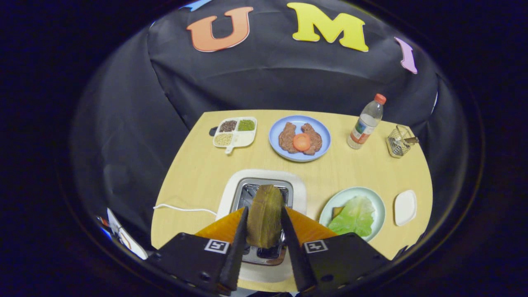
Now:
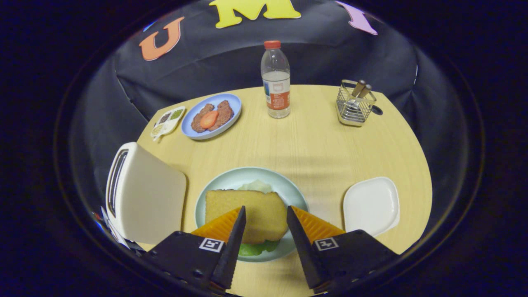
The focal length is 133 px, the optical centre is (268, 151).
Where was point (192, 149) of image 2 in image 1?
[286, 169]
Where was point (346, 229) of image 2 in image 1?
[393, 221]
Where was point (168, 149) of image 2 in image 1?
[248, 165]
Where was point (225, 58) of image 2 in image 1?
[297, 76]
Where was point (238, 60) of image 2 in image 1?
[308, 80]
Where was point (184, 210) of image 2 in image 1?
hidden
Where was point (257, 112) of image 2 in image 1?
[338, 141]
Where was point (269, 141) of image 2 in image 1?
[355, 168]
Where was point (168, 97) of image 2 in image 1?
[218, 100]
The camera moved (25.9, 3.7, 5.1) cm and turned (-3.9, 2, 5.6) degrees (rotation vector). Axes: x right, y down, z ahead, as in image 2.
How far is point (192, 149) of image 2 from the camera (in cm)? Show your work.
In image 1: (286, 169)
Lens distortion: too large to triangulate
Estimated depth ≈ 32.6 cm
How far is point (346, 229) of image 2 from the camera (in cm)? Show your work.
In image 1: (393, 221)
Lens distortion: too large to triangulate
Estimated depth ≈ 16.0 cm
